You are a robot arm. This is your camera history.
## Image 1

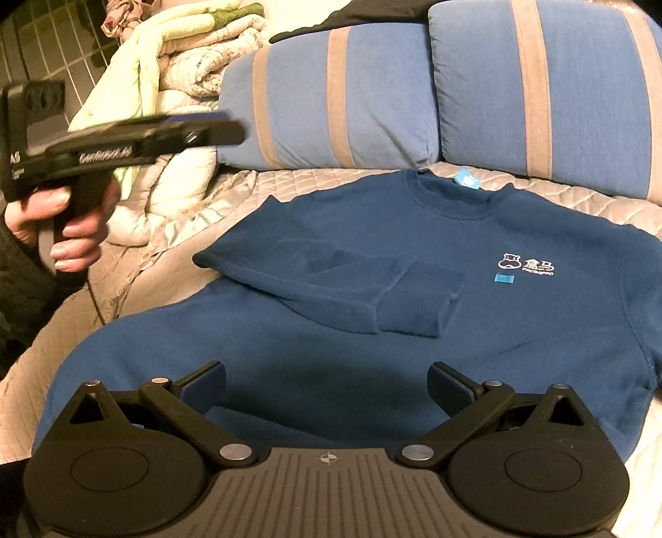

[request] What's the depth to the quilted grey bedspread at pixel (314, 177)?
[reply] 65 cm
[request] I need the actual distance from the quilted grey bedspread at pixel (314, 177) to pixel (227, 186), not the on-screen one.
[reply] 24 cm
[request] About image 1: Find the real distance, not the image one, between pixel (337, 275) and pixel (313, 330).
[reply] 8 cm
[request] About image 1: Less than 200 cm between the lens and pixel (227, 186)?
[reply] yes
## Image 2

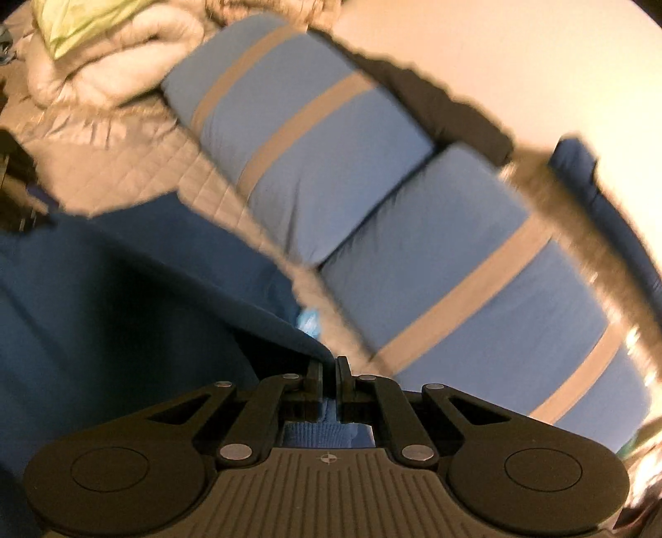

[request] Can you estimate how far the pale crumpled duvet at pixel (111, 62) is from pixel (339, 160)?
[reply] 54 cm
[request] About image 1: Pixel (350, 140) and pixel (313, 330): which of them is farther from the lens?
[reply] pixel (350, 140)
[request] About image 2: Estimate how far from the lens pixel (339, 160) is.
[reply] 45 cm
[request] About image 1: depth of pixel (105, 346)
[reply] 26 cm
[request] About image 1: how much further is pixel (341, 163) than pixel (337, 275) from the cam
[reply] 28 cm
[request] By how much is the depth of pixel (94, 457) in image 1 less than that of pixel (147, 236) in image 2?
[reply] 30 cm
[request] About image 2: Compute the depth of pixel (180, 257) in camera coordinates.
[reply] 36 cm
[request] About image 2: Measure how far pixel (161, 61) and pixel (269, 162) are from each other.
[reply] 38 cm
